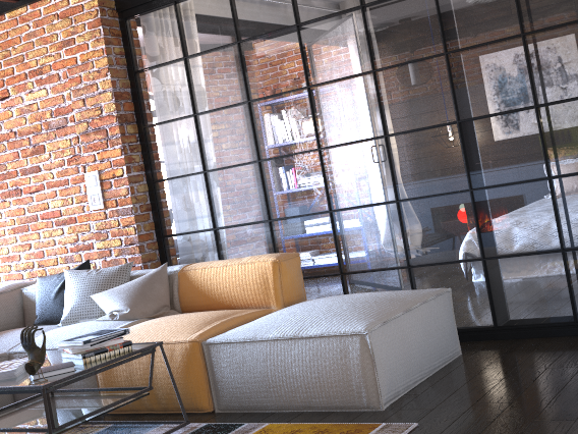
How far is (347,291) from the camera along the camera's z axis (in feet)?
17.7

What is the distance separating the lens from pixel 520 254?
4.87 meters

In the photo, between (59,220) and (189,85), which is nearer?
(189,85)

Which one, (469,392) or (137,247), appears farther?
(137,247)

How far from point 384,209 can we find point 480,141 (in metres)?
0.68

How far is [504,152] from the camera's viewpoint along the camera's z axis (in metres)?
4.85

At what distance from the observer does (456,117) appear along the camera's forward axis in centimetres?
494

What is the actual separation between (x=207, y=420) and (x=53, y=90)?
2.91m

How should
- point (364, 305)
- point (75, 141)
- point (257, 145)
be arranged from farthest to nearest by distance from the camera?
point (75, 141), point (257, 145), point (364, 305)

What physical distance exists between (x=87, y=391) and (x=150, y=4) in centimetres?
275

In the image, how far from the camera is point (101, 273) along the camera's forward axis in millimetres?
5483

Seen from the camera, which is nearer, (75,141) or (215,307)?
(215,307)

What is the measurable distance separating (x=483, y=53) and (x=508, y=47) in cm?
13

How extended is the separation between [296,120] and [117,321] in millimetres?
1591

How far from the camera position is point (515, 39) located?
15.6 ft

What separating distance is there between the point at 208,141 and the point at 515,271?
207cm

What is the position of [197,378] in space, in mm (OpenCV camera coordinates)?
(-438, 770, 4336)

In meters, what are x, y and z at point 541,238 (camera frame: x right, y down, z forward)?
(1.30, 0.11, 4.81)

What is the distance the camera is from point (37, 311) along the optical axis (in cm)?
569

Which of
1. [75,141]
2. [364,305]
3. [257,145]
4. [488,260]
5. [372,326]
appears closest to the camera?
[372,326]

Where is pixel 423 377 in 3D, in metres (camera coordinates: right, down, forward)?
(0.62, 0.75, 4.33)

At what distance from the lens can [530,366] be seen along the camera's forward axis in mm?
4282

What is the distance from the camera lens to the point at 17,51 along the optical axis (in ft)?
20.5
